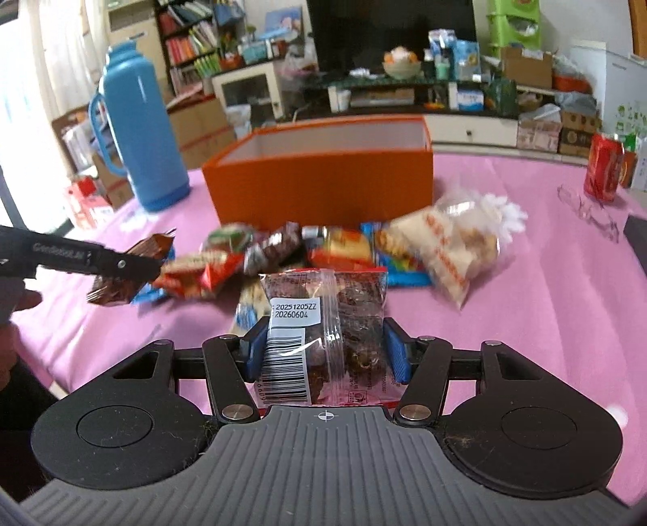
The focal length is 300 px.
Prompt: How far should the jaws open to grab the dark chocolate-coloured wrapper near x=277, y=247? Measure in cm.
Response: My estimate is 3.3 centimetres.

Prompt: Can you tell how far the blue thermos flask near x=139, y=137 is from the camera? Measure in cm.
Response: Around 46.6 centimetres.

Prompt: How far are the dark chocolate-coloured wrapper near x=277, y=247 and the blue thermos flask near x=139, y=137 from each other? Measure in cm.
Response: ~42.6 centimetres

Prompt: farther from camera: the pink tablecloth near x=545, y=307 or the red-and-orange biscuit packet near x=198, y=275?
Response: the red-and-orange biscuit packet

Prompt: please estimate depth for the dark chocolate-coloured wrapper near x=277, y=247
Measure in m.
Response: About 0.284 metres.

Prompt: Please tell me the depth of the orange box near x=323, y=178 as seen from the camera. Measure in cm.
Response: The depth is 32.8 centimetres.

